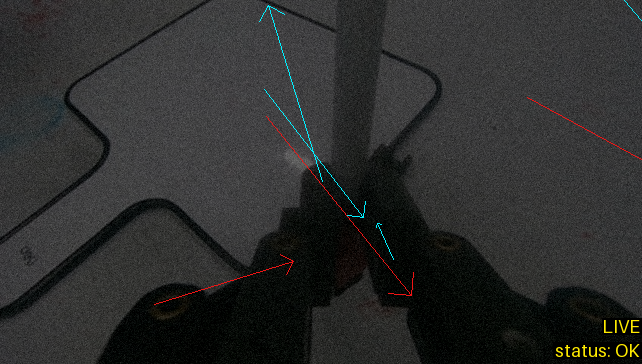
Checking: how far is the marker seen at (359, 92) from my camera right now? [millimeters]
79 mm
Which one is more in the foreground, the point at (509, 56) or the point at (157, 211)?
the point at (157, 211)
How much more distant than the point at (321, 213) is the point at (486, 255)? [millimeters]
64 mm
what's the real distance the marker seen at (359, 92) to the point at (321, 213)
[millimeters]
30 mm
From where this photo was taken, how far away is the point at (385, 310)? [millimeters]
135 mm
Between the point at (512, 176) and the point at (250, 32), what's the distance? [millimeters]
196 mm
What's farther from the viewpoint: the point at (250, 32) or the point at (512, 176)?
the point at (250, 32)
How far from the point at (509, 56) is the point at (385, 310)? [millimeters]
179 mm
